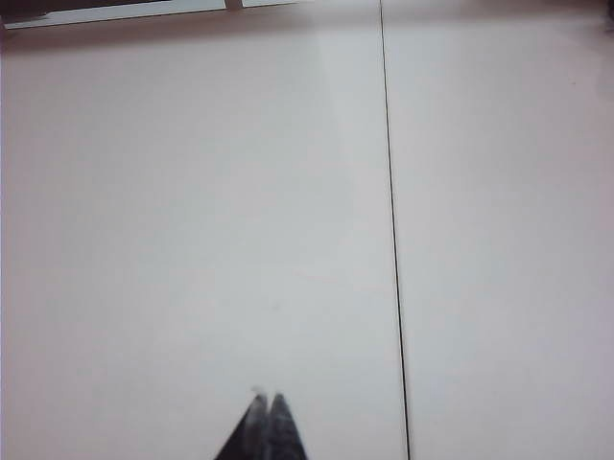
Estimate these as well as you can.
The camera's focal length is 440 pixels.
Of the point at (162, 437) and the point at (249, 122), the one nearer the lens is the point at (162, 437).
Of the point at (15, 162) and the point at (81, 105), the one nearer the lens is the point at (15, 162).
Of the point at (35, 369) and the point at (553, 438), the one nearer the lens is the point at (553, 438).
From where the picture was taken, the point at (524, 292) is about 21.7 centimetres away.
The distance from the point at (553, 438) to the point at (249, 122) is 30.4 centimetres.
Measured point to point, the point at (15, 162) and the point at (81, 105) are 9.6 centimetres apart.
